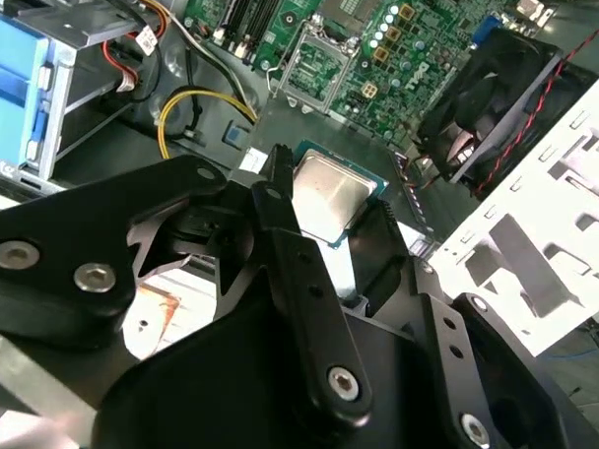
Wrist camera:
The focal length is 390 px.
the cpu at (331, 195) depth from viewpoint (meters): 0.150
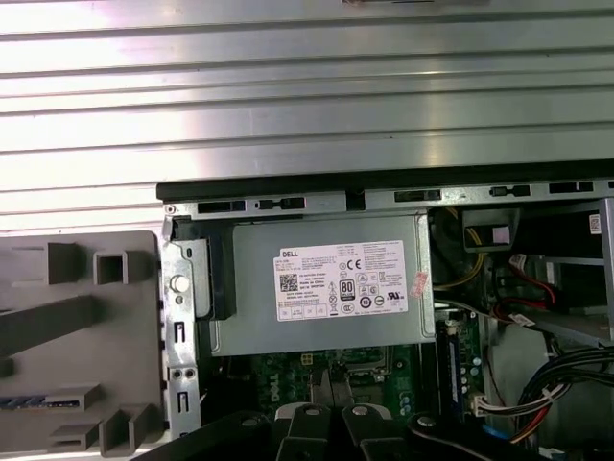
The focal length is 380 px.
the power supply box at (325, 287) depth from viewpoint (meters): 0.224
